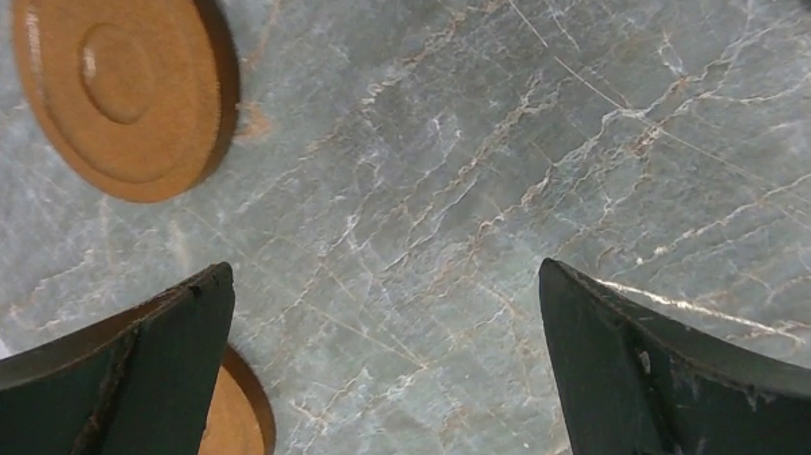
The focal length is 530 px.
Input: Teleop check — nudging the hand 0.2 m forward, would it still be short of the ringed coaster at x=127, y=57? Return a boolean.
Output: False
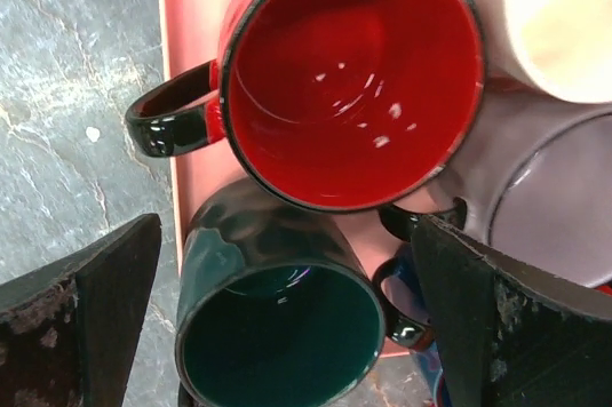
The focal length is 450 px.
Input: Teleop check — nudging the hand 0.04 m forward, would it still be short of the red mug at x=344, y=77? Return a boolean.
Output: True
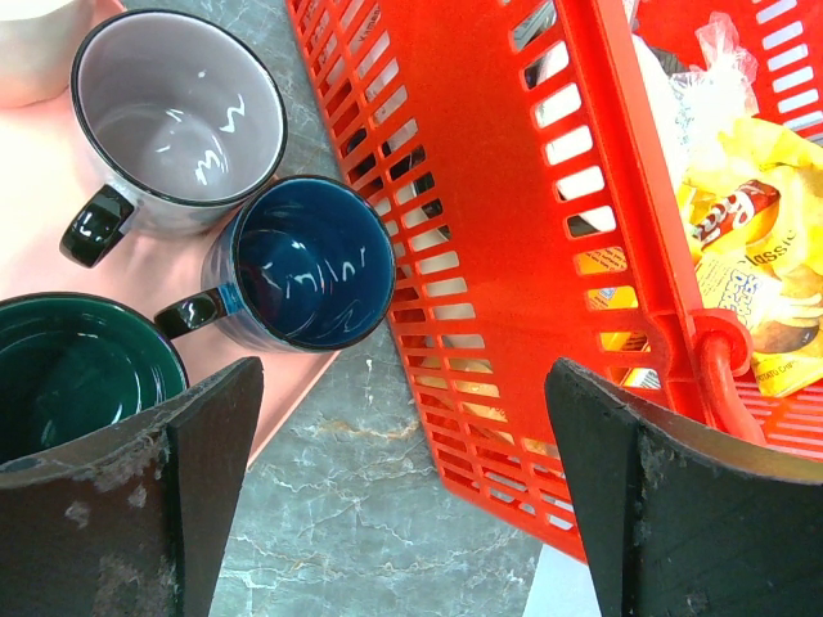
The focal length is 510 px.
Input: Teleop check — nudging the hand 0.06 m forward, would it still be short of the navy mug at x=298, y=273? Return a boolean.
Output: True
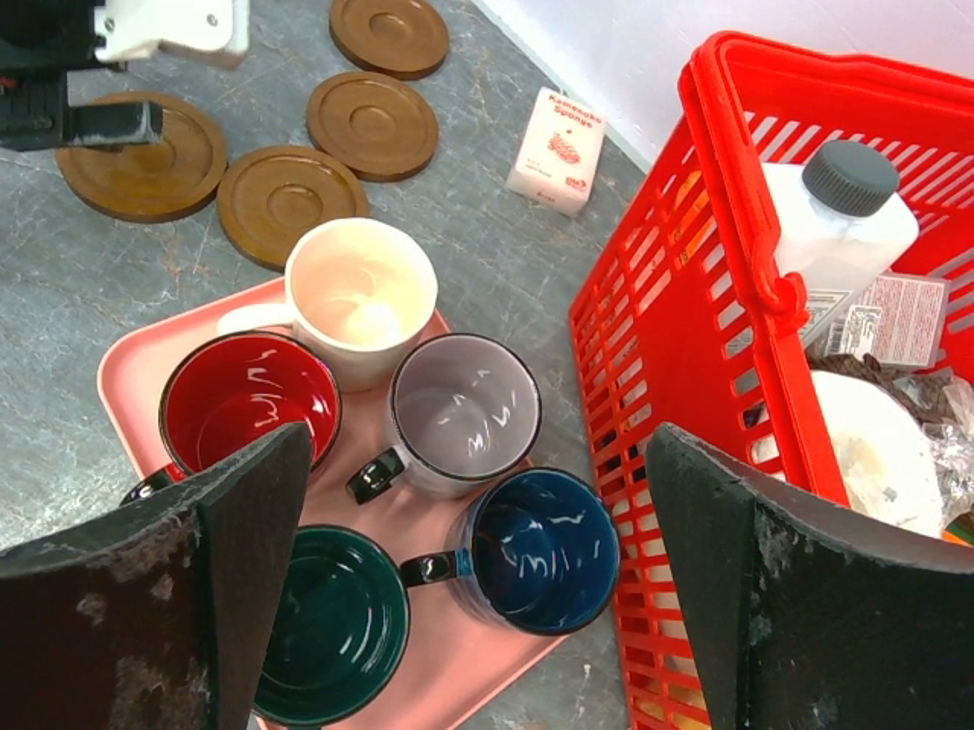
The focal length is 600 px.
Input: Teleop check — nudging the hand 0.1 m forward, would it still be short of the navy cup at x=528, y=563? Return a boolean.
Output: False
